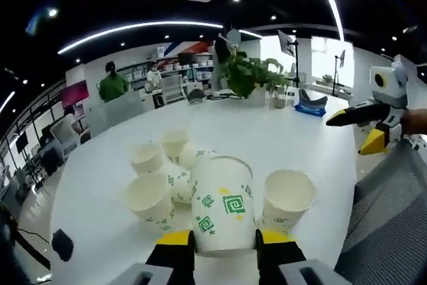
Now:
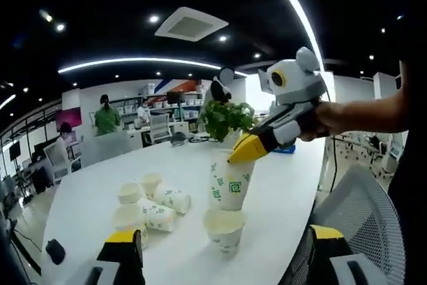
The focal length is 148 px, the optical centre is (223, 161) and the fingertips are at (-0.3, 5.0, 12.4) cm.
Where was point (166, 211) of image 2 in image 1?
[201, 178]
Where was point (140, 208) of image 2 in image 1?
[165, 177]
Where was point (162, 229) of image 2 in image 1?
[196, 203]
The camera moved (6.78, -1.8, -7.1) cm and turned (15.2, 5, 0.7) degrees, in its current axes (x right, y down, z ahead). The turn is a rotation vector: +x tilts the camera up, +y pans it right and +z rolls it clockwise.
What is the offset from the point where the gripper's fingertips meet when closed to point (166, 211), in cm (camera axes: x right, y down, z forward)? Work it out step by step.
Match in image 1: (201, 178)
Lens distortion: too large to triangulate
Depth by eye: about 29.1 cm
Right of the camera: about -12.3 cm
Down from the camera: about 10.9 cm
From the fingertips = (right, down, depth) - fingertips = (-12.3, 10.9, 29.1) - (-0.3, 5.0, 12.4) = (-12.0, 5.9, 16.7) cm
Is that point where the fingertips would close? no
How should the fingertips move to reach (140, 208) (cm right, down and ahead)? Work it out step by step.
Match in image 1: (165, 177)
Lens distortion: too large to triangulate
Depth by eye: about 25.5 cm
Right of the camera: about -16.8 cm
Down from the camera: about 9.6 cm
From the fingertips = (right, down, depth) - fingertips = (-16.8, 9.6, 25.5) - (-0.3, 5.0, 12.4) = (-16.5, 4.6, 13.1) cm
Is that point where the fingertips would close? no
